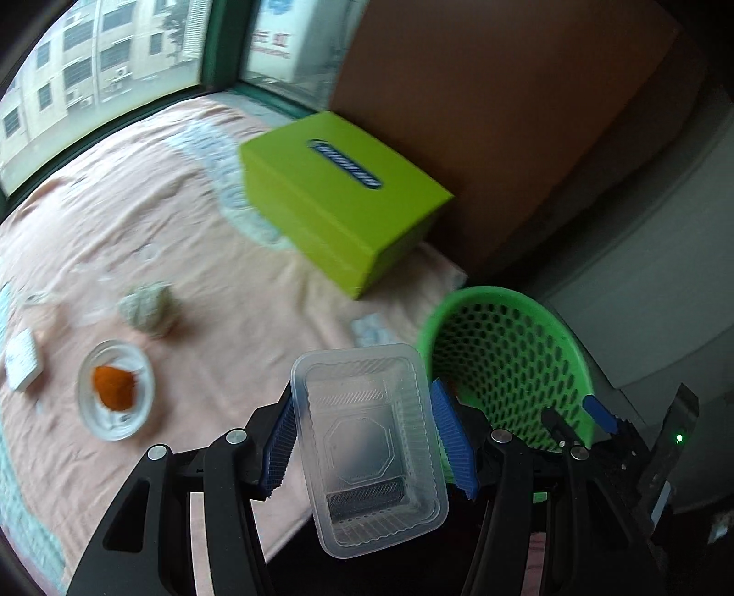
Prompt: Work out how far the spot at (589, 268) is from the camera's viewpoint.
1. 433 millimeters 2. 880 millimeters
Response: 1

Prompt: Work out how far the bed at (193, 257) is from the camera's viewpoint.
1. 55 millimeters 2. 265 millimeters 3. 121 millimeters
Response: 2

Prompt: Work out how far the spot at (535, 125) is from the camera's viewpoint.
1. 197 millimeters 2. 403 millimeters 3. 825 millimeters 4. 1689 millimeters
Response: 1

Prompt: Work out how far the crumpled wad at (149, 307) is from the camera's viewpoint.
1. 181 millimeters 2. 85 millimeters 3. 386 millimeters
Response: 1

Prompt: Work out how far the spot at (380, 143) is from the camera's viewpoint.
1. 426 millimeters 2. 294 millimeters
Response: 2

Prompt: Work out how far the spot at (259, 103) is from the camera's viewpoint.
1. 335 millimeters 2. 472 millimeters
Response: 2

